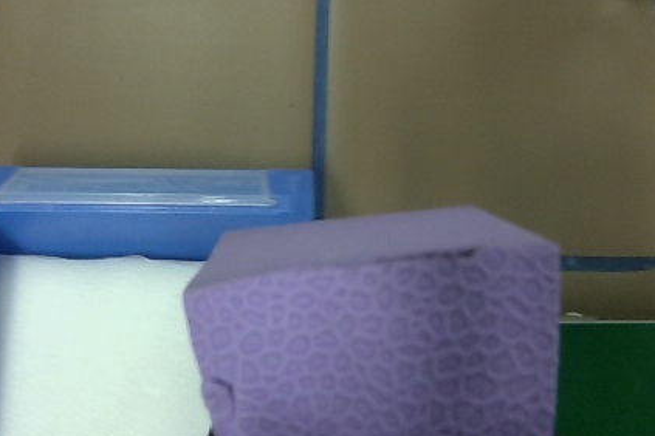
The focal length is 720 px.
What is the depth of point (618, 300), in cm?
45.4
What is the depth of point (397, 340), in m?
0.13
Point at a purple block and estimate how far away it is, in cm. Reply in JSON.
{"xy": [378, 351], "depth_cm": 12.9}
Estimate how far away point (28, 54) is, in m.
0.49
